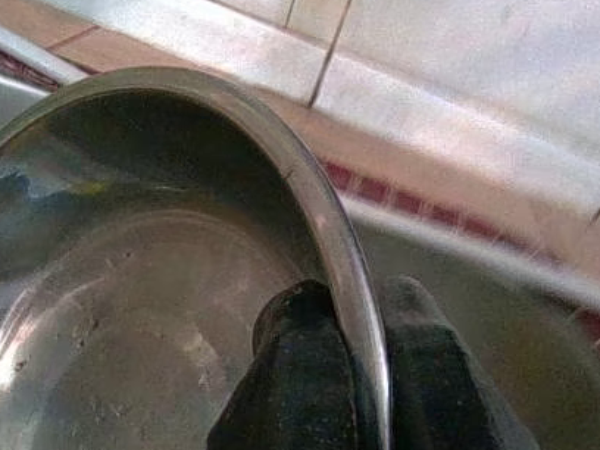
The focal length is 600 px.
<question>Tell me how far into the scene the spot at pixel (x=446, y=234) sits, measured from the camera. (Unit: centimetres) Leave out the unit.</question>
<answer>28.3</answer>
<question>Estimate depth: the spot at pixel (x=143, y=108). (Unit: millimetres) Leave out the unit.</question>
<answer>126</answer>
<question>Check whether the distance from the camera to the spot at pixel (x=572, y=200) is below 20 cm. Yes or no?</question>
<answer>No.</answer>
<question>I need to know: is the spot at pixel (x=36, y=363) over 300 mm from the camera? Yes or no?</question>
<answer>No.</answer>
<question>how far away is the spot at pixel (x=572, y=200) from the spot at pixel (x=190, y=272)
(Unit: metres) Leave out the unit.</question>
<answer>0.298</answer>
